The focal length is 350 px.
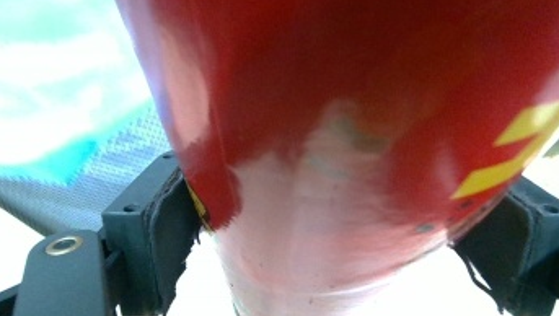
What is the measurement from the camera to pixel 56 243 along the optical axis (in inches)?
2.63

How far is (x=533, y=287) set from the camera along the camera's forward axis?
0.072 m

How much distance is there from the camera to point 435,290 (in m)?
0.257

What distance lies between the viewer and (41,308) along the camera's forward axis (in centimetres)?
5.2

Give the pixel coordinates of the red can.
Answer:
[338,119]

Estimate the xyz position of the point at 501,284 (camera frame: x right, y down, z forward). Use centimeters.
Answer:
(5.0, 2.8, 7.7)

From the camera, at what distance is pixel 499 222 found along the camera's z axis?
77 millimetres

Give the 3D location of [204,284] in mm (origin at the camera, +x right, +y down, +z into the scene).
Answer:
(-55, 93, 264)

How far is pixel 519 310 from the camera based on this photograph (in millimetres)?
74

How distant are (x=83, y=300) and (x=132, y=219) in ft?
0.059

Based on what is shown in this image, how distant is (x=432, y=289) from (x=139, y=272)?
0.245m

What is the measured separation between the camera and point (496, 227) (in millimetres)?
78

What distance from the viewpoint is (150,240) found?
7.1 cm
